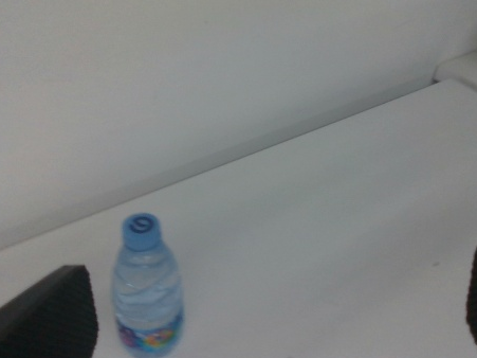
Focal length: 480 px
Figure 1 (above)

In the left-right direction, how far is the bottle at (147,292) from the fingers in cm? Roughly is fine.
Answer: left: 10
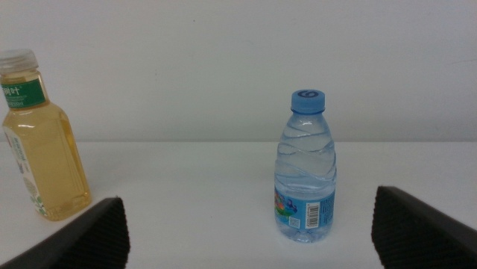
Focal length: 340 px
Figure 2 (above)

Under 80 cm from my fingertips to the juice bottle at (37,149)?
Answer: yes
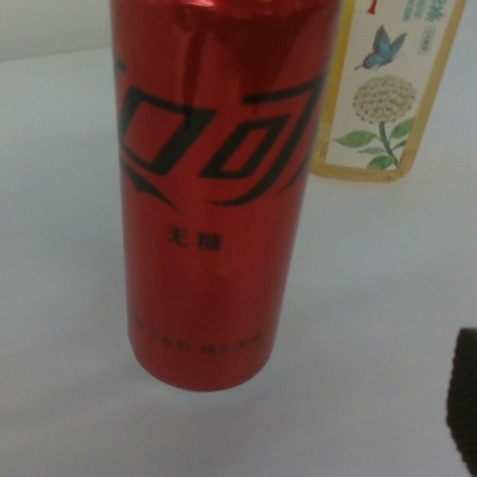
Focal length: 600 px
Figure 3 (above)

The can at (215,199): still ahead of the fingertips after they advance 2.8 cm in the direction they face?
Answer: yes
